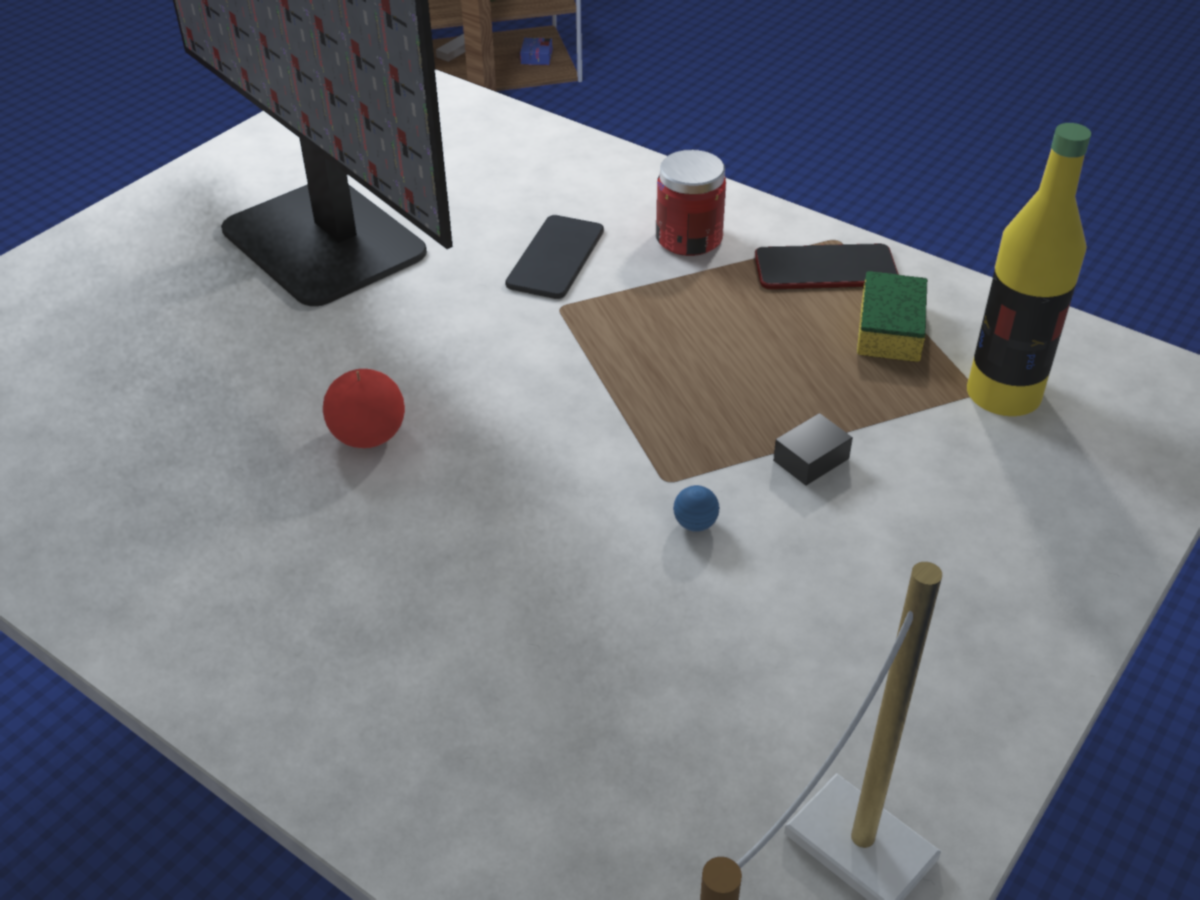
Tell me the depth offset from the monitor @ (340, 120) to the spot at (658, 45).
Just about 203 cm.
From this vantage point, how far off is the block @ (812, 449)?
Close to 127 cm.
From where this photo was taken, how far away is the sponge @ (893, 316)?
140 cm from the camera.
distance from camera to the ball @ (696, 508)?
Approximately 120 cm.
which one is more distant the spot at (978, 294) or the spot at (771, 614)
The spot at (978, 294) lies farther out.
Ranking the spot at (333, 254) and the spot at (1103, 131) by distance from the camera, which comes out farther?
The spot at (1103, 131) lies farther out.
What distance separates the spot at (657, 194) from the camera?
Around 152 cm.
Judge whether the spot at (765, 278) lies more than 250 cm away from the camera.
no
